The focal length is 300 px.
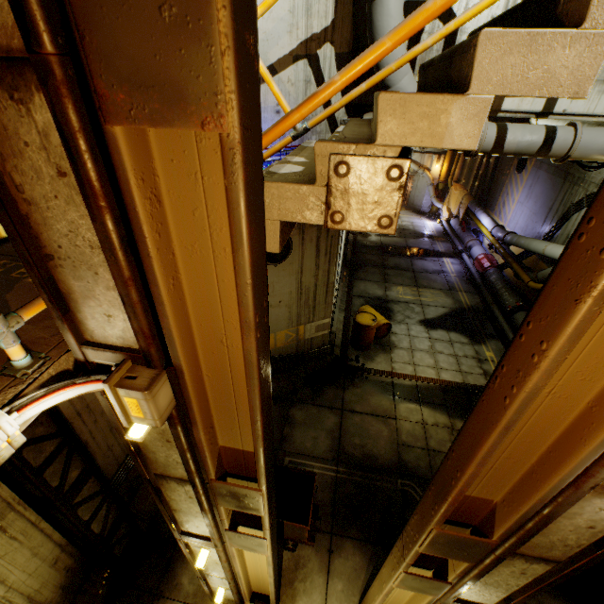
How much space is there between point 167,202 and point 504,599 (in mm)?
4517

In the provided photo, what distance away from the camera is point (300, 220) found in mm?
1979

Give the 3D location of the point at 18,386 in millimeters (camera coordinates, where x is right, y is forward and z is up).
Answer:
(-1616, 1721, -481)

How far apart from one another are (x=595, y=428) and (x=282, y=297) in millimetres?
6473

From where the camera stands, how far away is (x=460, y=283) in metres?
14.7

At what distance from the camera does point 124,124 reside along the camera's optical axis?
1006 mm

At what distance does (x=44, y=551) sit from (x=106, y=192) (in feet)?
19.1

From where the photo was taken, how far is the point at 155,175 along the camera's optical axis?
4.10 ft

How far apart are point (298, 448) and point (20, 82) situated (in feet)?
26.3

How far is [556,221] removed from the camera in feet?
39.1

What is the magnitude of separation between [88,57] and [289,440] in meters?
8.17

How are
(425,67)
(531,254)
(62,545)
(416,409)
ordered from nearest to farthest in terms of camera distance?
(425,67)
(62,545)
(416,409)
(531,254)

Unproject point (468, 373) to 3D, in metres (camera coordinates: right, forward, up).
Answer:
(5.47, 9.92, -2.34)

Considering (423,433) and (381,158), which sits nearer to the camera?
(381,158)

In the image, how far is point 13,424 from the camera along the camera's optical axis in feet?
5.23

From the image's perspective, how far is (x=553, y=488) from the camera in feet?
5.64

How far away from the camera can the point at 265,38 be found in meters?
4.69

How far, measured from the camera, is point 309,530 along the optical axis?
17.6 feet

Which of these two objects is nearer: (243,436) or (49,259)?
(49,259)

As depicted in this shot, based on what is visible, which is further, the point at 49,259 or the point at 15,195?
the point at 49,259

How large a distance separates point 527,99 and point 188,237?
6.65m

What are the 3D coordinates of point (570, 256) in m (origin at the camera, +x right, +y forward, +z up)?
(1.05, 1.18, 0.18)

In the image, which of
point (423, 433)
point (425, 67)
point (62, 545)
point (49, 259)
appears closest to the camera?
point (49, 259)
